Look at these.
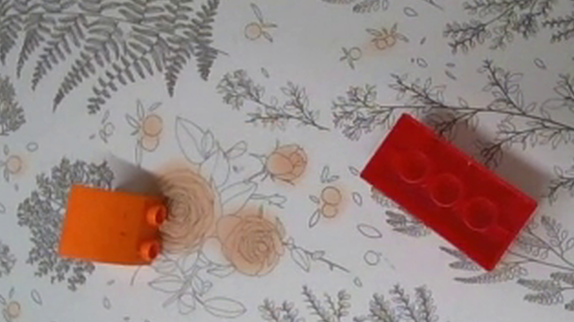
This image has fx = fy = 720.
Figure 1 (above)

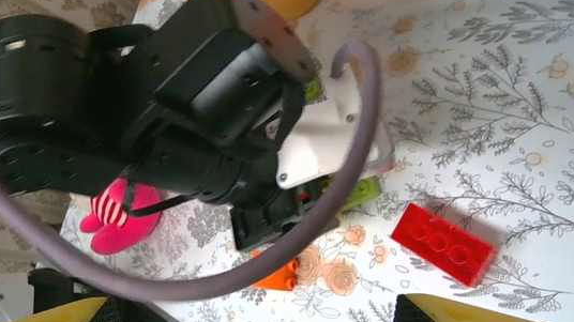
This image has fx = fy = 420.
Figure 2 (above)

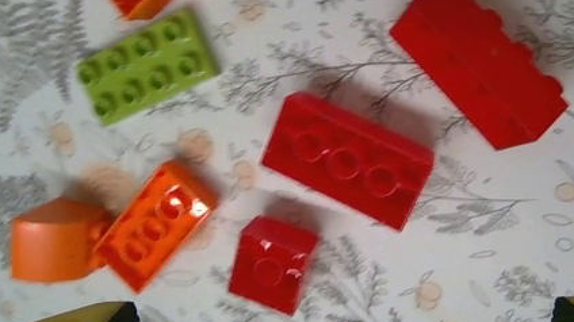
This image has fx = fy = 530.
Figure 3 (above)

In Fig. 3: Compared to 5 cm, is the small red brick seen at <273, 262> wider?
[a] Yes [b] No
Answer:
b
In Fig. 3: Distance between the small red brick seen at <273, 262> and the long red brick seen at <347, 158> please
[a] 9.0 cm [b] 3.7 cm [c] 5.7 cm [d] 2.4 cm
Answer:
c
